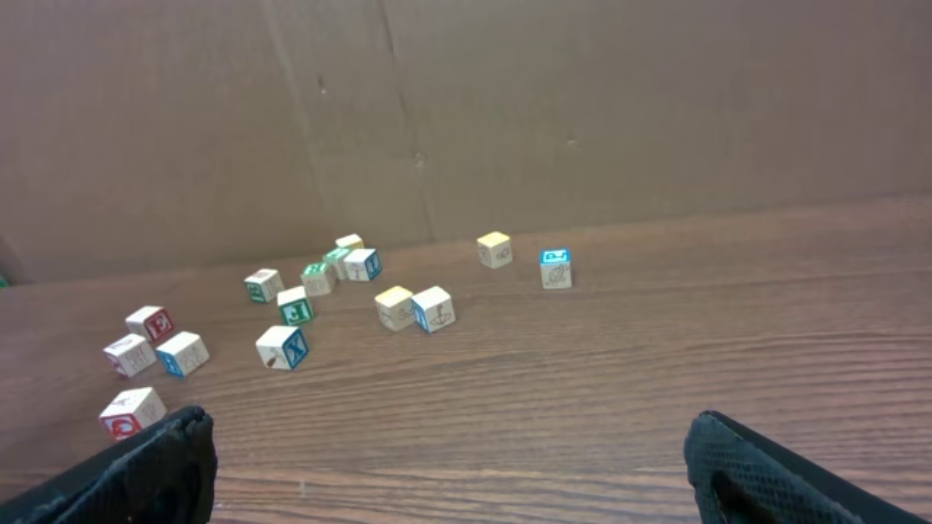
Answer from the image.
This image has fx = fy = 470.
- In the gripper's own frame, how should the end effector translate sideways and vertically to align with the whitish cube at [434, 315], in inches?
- 1.1 inches left; 6.5 inches down
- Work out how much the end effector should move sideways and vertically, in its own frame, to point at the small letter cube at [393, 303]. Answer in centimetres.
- 6.9 centimetres left; 16.0 centimetres down
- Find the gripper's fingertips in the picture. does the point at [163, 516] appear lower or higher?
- lower
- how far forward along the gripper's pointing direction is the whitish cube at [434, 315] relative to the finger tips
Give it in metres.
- approx. 0.318 metres
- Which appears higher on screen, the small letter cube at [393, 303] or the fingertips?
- the small letter cube at [393, 303]
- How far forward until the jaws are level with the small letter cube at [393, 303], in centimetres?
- approx. 33.2 centimetres
